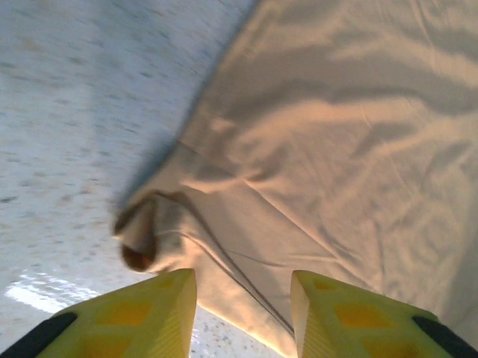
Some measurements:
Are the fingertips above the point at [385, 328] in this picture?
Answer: Yes.
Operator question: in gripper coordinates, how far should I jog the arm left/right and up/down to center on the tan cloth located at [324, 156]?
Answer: Right 0.067 m, down 0.021 m.
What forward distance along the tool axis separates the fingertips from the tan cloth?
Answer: 0.157 m.
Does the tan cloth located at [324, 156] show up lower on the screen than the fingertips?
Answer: No.
